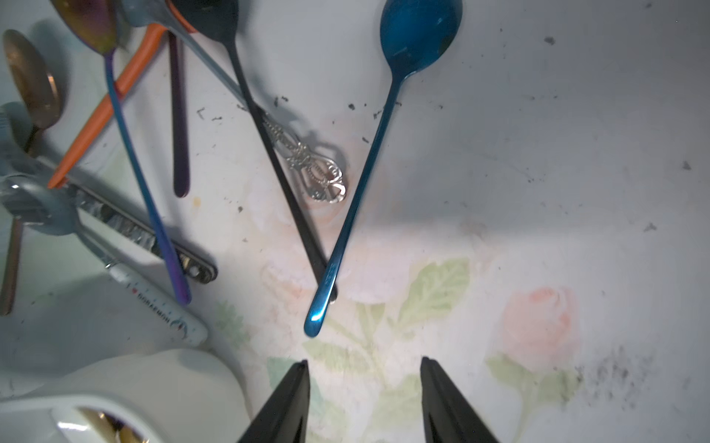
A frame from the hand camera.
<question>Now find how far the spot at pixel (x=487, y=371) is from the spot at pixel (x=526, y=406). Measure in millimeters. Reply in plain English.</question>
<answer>Straight line: 31 millimetres.</answer>
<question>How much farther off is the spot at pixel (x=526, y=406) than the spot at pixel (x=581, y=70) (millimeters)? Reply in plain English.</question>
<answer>by 24 millimetres</answer>
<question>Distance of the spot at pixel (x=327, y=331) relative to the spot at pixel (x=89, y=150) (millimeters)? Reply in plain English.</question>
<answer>They're about 216 millimetres apart.</answer>
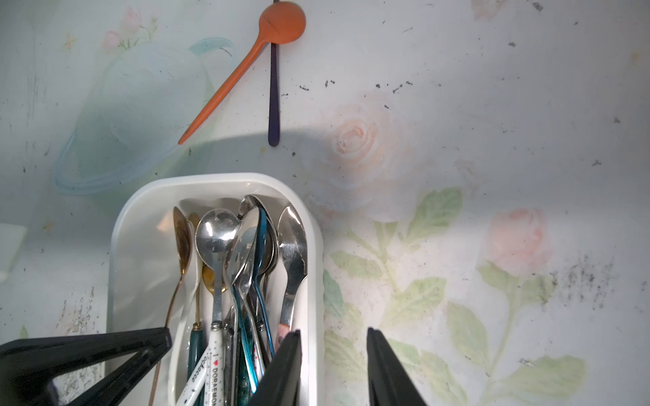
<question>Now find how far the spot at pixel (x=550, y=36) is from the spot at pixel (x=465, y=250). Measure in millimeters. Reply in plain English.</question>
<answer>Straight line: 171 millimetres.</answer>
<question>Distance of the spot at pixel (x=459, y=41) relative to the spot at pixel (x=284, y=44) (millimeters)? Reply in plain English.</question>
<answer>They're about 160 millimetres apart.</answer>
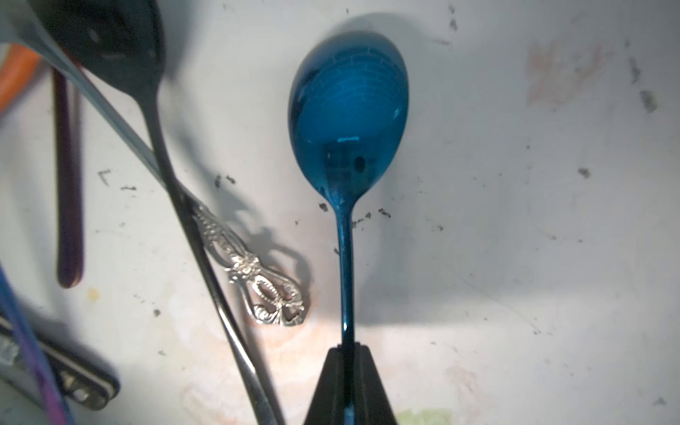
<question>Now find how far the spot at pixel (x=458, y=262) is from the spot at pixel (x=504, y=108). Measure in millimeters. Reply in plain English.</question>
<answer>Straight line: 61 millimetres.</answer>
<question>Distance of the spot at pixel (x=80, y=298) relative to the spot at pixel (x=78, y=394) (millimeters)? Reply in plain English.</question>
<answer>They're about 44 millimetres apart.</answer>
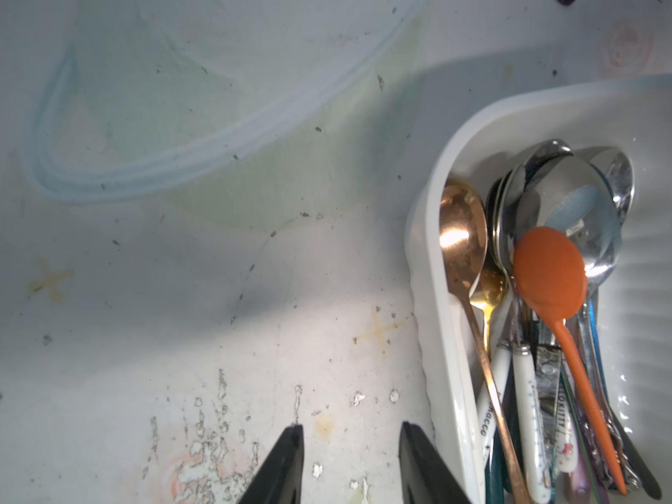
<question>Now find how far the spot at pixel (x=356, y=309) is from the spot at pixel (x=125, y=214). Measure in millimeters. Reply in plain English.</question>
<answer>Straight line: 139 millimetres.</answer>
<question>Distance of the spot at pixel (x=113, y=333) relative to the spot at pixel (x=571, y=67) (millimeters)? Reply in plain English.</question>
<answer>They're about 317 millimetres apart.</answer>
